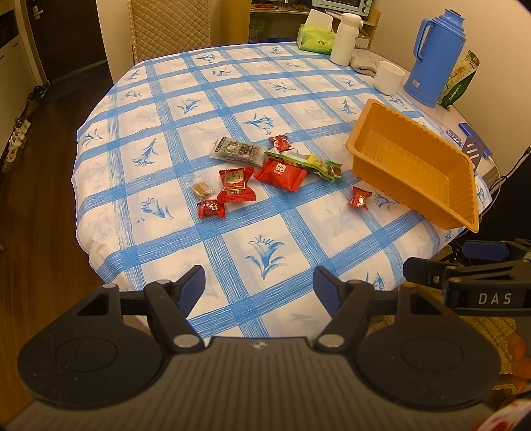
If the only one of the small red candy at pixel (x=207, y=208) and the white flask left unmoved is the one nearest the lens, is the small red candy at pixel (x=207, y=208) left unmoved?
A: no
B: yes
B
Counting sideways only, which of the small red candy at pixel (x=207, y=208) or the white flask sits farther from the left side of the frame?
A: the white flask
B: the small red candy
A
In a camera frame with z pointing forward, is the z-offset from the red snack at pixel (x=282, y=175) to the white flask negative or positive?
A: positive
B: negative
A
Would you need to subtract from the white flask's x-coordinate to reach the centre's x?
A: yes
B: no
A
